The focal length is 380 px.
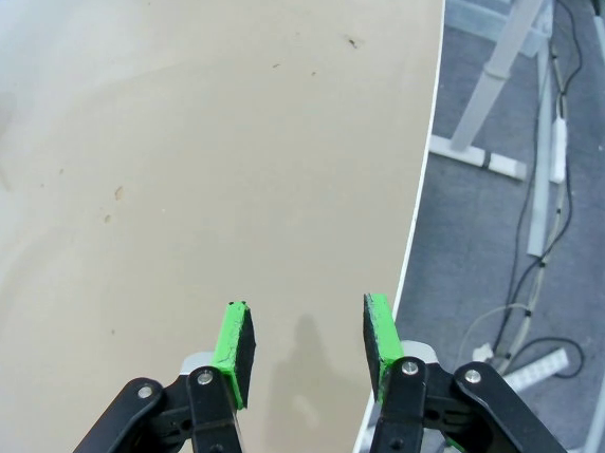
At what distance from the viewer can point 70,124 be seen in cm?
31.3

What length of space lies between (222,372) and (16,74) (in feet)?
1.577

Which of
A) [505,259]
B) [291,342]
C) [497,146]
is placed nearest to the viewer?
[291,342]

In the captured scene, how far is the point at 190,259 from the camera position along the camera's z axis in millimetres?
259

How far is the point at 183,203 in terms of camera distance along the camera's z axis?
0.892ft

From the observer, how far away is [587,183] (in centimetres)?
109.4

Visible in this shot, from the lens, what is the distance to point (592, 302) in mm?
978

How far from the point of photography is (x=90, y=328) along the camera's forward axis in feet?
0.834

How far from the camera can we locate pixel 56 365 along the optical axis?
249 millimetres

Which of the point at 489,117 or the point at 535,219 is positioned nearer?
the point at 535,219

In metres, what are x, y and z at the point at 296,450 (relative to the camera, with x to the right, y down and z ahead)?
(-0.004, 0.142, 0.215)

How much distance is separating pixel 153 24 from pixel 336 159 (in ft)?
0.819

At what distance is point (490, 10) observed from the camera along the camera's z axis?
1.284m

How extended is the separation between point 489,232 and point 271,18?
1.010 metres

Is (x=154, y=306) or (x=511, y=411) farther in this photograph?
(x=154, y=306)

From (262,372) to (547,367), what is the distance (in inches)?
43.38

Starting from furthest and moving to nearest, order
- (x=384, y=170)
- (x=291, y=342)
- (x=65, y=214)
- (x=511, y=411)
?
1. (x=65, y=214)
2. (x=384, y=170)
3. (x=291, y=342)
4. (x=511, y=411)

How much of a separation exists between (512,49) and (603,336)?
3.105 ft

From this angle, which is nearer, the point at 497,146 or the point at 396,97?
the point at 396,97

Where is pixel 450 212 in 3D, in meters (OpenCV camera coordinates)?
(0.457, -0.044, 1.130)

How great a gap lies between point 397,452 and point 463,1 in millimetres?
1651

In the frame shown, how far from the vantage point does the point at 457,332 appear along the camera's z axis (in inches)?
40.38

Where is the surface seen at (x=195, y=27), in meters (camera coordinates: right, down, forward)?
(-0.103, -0.191, 0.325)
